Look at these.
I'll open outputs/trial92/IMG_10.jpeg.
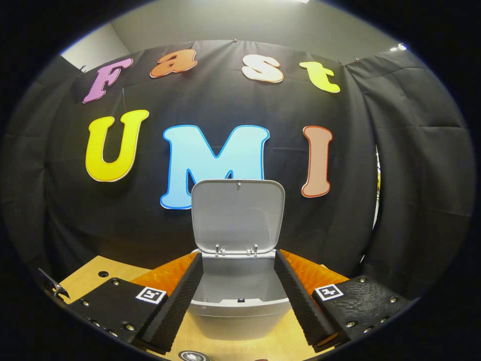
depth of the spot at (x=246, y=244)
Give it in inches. 13.8 in from the camera.
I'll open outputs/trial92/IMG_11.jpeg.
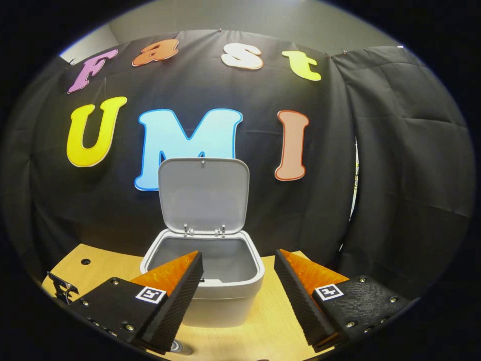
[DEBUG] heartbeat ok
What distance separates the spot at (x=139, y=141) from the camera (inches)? 18.3 in, roughly.
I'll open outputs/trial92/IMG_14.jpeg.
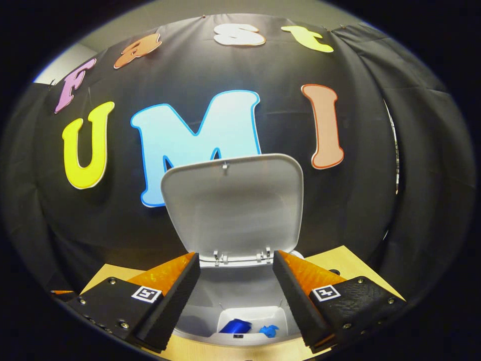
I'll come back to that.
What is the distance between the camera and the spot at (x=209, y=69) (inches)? 14.7 in, roughly.
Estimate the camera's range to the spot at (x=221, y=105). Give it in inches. About 15.0 in from the camera.
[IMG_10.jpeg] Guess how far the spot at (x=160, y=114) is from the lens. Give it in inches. 19.8 in or so.
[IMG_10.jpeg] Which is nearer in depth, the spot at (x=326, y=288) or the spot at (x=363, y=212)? The spot at (x=326, y=288) is closest.
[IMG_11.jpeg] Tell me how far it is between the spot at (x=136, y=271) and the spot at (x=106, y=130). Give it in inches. I get 24.9 in.
